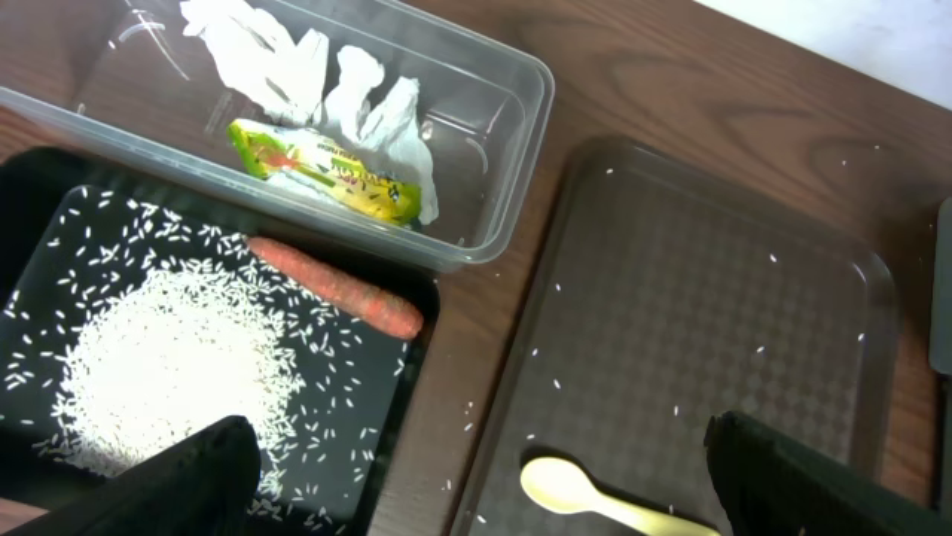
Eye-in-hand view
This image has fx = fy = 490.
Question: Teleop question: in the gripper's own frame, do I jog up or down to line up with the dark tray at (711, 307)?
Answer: down

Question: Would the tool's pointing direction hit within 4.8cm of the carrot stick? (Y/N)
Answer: N

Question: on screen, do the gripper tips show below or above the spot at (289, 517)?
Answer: above

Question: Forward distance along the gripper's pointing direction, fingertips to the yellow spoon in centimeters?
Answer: 15.9

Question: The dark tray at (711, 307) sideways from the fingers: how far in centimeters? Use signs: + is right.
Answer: +18.4

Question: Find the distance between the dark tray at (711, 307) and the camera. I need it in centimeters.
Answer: 38.2

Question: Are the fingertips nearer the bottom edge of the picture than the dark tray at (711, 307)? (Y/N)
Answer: Y

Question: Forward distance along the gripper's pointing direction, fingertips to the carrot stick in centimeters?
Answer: 20.3

